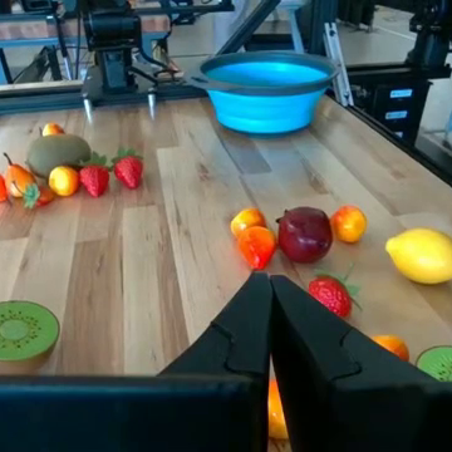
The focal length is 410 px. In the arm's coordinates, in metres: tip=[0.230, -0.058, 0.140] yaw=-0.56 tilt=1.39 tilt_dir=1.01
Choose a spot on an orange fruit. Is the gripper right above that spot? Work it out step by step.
Orange fruit: pixel (349, 221)
Going straight down, the gripper lands: below the image
Offset right in the image ≈ 0.094 m
Offset up in the image ≈ 0.234 m
Image right, in the arm's axes = (cos(yaw), sin(yaw)) = (cos(-0.56), sin(-0.56)) = (0.847, -0.531)
Image up, in the arm's axes = (-sin(yaw), cos(yaw)) = (0.531, 0.847)
Move = offset right · image right + offset up · image up = 0.094 · (0.847, -0.531) + 0.234 · (0.531, 0.847) = (0.204, 0.148) m
New position = tip + move = (0.230, -0.058) + (0.204, 0.148) = (0.434, 0.090) m
Length of the move = √(0.204² + 0.148²) = 0.252 m
Lined up (within 0.02 m)? 0.252 ≥ 0.02, so no
